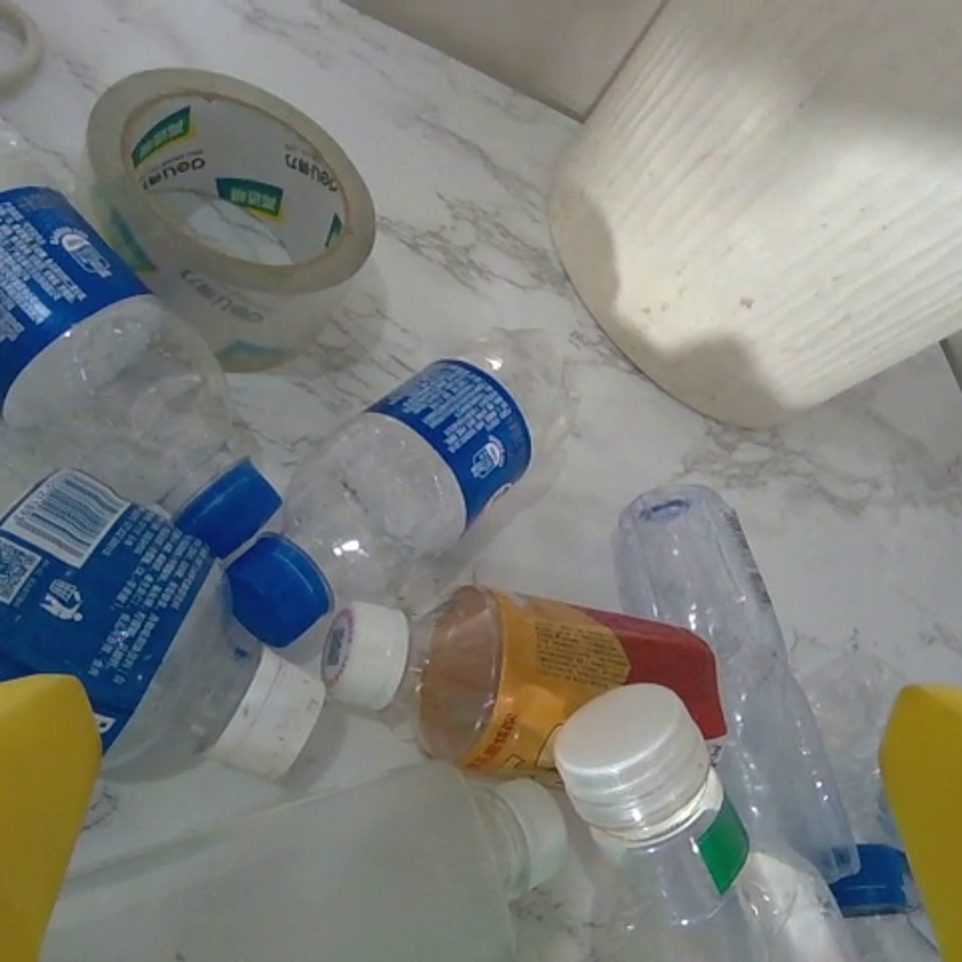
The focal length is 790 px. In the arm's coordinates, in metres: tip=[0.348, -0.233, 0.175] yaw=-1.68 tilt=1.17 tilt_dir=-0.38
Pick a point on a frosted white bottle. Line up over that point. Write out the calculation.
Frosted white bottle: at (405, 866)
Spot straight below the gripper: (226, 835)
Error right in the image ≈ 0.045 m
Error up in the image ≈ -0.003 m
Image right, in the arm's axes = (cos(yaw), sin(yaw)) = (cos(-1.68), sin(-1.68)) = (-0.109, -0.994)
Image up, in the arm's axes = (-sin(yaw), cos(yaw)) = (0.994, -0.109)
Move = error right × image right + error up × image up = 0.045 × (-0.109, -0.994) + (-0.003) × (0.994, -0.109) = (-0.008, -0.044) m
Target = tip + move = (0.348, -0.233) + (-0.008, -0.044) = (0.340, -0.277) m
Length of the move = √((-0.008)² + (-0.044)²) = 0.045 m
Lined up before the move (within 0.02 m)? 0.045 ≥ 0.02, so no
